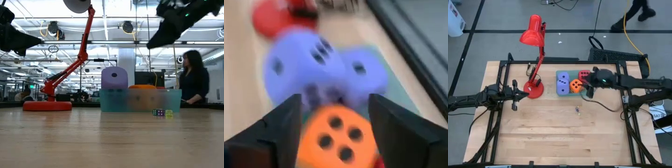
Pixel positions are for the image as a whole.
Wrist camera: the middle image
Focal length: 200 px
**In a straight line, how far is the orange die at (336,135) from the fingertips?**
It's 11.9 cm.

